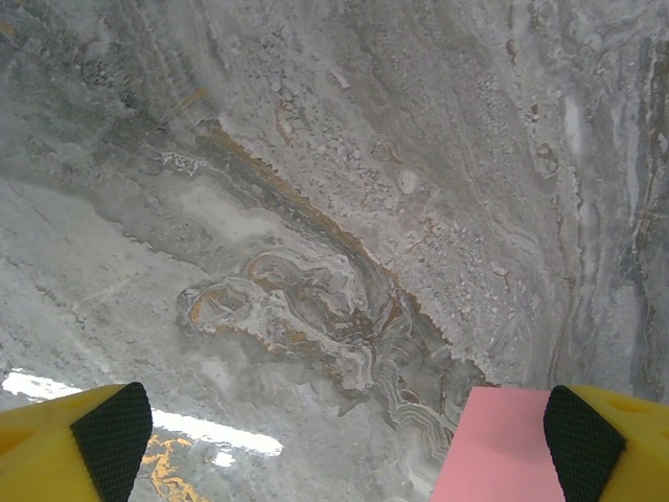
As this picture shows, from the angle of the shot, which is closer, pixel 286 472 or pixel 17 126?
pixel 17 126

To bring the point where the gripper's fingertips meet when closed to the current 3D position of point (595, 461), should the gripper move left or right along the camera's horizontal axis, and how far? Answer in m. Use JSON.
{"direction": "right", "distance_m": 0.046}

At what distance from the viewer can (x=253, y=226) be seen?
157 millimetres

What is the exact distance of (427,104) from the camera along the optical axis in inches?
7.08

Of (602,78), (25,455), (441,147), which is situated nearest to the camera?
(25,455)

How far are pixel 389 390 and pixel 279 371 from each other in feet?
0.211

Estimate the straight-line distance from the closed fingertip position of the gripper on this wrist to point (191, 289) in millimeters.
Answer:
85

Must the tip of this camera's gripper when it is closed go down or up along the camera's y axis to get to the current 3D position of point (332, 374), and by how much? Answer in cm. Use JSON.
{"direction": "down", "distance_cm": 2.3}

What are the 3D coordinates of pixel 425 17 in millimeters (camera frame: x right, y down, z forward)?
(36, -97, 169)

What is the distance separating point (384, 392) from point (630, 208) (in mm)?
211

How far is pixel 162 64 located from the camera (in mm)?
131

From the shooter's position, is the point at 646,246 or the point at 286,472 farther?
the point at 646,246

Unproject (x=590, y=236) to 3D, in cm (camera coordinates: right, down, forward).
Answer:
(15.9, -0.9, 25.9)

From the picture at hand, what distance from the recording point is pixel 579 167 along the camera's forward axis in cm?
23.8

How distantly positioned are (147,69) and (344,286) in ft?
0.362

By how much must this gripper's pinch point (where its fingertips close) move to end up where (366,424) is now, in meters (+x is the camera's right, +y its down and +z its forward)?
(0.012, 0.053, 0.117)

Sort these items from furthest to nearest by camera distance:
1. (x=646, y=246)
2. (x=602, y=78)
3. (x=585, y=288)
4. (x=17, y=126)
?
1. (x=646, y=246)
2. (x=585, y=288)
3. (x=602, y=78)
4. (x=17, y=126)

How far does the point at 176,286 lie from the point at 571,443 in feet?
0.423

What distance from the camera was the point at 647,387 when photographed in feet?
1.157

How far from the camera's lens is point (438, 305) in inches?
8.37

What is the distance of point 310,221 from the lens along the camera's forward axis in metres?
0.168

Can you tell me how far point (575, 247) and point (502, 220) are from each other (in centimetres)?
7.2

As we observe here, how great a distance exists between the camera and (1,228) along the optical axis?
0.122 meters

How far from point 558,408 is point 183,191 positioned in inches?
5.04

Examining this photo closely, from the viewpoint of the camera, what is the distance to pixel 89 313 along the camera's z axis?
0.138 meters

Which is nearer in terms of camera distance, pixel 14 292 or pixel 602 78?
pixel 14 292

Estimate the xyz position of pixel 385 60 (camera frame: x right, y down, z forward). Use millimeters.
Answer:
(18, -78, 166)
